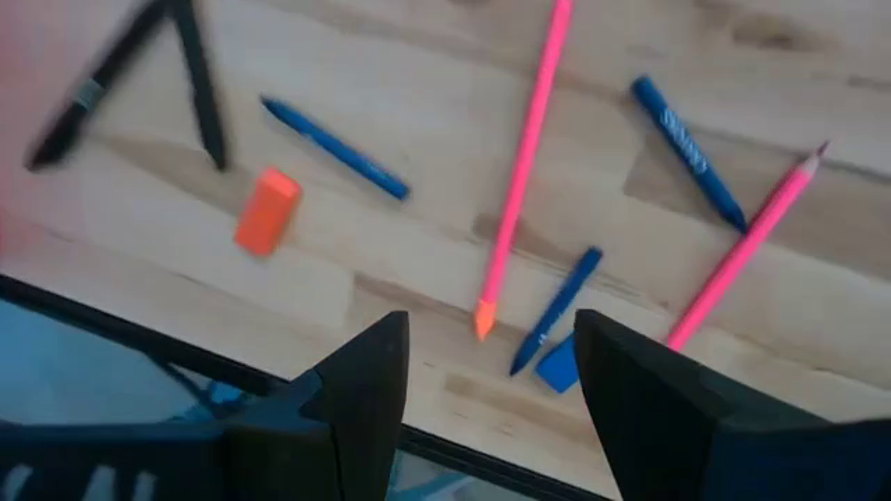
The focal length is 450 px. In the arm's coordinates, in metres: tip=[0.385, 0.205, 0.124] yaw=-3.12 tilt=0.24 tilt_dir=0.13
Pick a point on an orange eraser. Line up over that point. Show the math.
Orange eraser: at (265, 220)
Where the gripper would land: (537, 195)
Error right in the picture ≈ -0.146 m
Error up in the picture ≈ -0.021 m
Picture right, in the arm's axes = (cos(yaw), sin(yaw)) = (cos(-3.12), sin(-3.12)) = (-1.000, -0.022)
Picture up, in the arm's axes = (-sin(yaw), cos(yaw)) = (0.022, -1.000)
Move = error right × picture right + error up × picture up = -0.146 × (-1.000, -0.022) + (-0.021) × (0.022, -1.000) = (0.146, 0.024) m
New position = tip + move = (0.385, 0.205) + (0.146, 0.024) = (0.531, 0.229) m
Length of the move = √(0.146² + 0.024²) = 0.148 m
Already lined up (within 0.02 m)? 0.148 ≥ 0.02, so no
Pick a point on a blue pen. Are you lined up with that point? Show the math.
Blue pen: at (648, 95)
Where the gripper would land: (537, 195)
Error right in the picture ≈ 0.045 m
Error up in the picture ≈ 0.048 m
Picture right, in the arm's axes = (cos(yaw), sin(yaw)) = (cos(-3.12), sin(-3.12)) = (-1.000, -0.022)
Picture up, in the arm's axes = (-sin(yaw), cos(yaw)) = (0.022, -1.000)
Move = error right × picture right + error up × picture up = 0.045 × (-1.000, -0.022) + 0.048 × (0.022, -1.000) = (-0.044, -0.049) m
New position = tip + move = (0.385, 0.205) + (-0.044, -0.049) = (0.341, 0.156) m
Length of the move = √((-0.044)² + (-0.049)²) = 0.066 m
Lined up (within 0.02 m)? 0.066 ≥ 0.02, so no
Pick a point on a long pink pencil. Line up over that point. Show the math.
Long pink pencil: at (487, 306)
Where the gripper would land: (537, 195)
Error right in the picture ≈ -0.021 m
Error up in the picture ≈ -0.062 m
Picture right, in the arm's axes = (cos(yaw), sin(yaw)) = (cos(-3.12), sin(-3.12)) = (-1.000, -0.022)
Picture up, in the arm's axes = (-sin(yaw), cos(yaw)) = (0.022, -1.000)
Move = error right × picture right + error up × picture up = -0.021 × (-1.000, -0.022) + (-0.062) × (0.022, -1.000) = (0.020, 0.062) m
New position = tip + move = (0.385, 0.205) + (0.020, 0.062) = (0.405, 0.267) m
Length of the move = √(0.020² + 0.062²) = 0.065 m
Already lined up (within 0.02 m)? 0.065 ≥ 0.02, so no
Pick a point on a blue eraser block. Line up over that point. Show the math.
Blue eraser block: at (558, 370)
Where the gripper would land: (537, 195)
Error right in the picture ≈ 0.020 m
Error up in the picture ≈ -0.097 m
Picture right, in the arm's axes = (cos(yaw), sin(yaw)) = (cos(-3.12), sin(-3.12)) = (-1.000, -0.022)
Picture up, in the arm's axes = (-sin(yaw), cos(yaw)) = (0.022, -1.000)
Move = error right × picture right + error up × picture up = 0.020 × (-1.000, -0.022) + (-0.097) × (0.022, -1.000) = (-0.022, 0.097) m
New position = tip + move = (0.385, 0.205) + (-0.022, 0.097) = (0.363, 0.302) m
Length of the move = √((-0.022)² + 0.097²) = 0.099 m
Already lined up (within 0.02 m)? 0.099 ≥ 0.02, so no
